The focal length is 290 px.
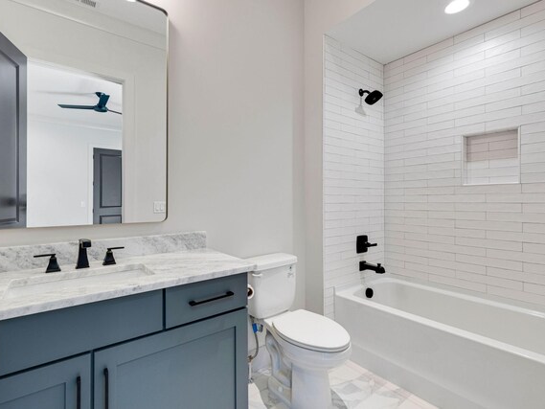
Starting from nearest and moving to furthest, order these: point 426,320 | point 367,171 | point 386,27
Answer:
point 426,320 < point 386,27 < point 367,171

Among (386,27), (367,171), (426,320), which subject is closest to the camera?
(426,320)

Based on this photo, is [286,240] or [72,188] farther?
[286,240]

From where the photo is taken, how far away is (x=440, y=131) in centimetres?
233

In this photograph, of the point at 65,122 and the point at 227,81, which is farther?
the point at 227,81

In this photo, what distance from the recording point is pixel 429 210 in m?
2.40

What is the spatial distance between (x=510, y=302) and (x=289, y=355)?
159 centimetres

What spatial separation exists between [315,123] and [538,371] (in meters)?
1.87

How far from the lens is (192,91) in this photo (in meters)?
1.70

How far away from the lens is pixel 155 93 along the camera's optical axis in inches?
60.5

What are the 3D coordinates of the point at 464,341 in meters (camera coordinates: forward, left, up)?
(1.57, -1.03, -0.73)

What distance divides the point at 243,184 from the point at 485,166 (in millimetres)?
1766

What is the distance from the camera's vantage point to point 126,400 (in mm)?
962

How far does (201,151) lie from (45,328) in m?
1.16

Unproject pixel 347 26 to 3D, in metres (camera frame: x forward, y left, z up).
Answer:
(2.09, -0.53, 1.28)

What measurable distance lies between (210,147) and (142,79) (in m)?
0.50

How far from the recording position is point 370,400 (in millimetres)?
1723

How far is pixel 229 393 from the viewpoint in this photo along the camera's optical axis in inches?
47.9

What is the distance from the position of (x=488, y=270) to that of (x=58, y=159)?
270cm

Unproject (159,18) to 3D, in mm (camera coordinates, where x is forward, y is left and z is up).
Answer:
(1550, 609, 999)

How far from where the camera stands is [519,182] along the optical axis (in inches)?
76.7

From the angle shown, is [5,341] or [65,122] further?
[65,122]

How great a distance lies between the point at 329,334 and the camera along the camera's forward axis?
5.00ft
